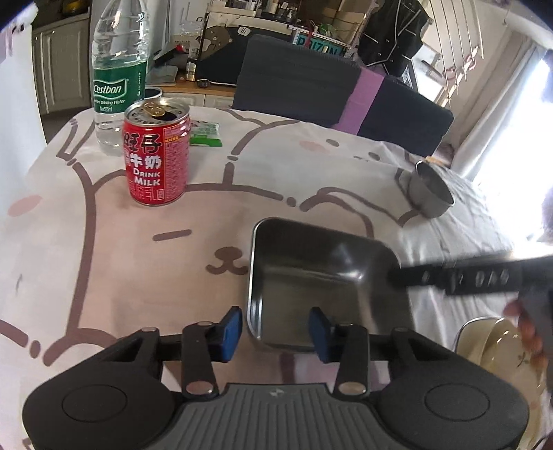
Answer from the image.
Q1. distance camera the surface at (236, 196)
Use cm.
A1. 27.0 cm

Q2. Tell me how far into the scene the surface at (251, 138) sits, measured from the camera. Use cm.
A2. 34.7 cm

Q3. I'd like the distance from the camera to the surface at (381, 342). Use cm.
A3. 9.0 cm

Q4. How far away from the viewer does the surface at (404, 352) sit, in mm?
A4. 74 mm

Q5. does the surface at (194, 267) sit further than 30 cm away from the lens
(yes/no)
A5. No

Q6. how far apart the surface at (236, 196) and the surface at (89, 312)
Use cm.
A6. 18.5 cm

